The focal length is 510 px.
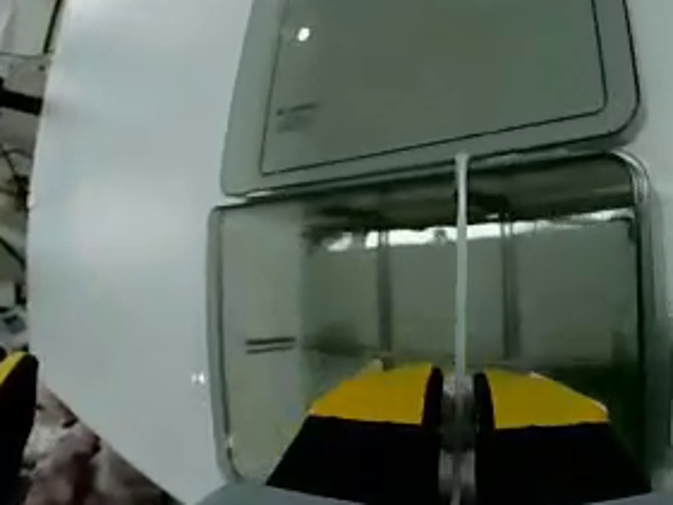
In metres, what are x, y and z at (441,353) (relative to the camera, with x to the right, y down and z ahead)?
(0.037, 0.037, 0.180)

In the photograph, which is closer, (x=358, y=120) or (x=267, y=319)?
(x=358, y=120)

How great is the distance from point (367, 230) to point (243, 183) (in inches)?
2.16

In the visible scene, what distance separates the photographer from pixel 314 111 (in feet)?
0.625

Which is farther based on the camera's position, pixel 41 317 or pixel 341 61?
pixel 41 317

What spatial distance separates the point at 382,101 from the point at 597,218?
82 millimetres

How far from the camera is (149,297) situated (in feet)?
1.138

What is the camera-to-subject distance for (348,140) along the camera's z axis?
0.578 ft

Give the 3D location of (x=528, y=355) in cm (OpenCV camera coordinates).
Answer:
(6.1, 3.6, 15.7)

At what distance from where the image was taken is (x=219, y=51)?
299 mm

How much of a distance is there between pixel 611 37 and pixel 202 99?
26.1cm

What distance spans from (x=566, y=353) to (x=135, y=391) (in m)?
0.332

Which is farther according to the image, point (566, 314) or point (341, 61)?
point (341, 61)

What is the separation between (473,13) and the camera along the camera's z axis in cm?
14.4

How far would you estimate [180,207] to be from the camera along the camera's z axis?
12.49 inches

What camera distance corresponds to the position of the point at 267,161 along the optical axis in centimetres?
20.6

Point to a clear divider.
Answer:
[458,278]

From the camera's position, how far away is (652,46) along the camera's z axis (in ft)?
0.415
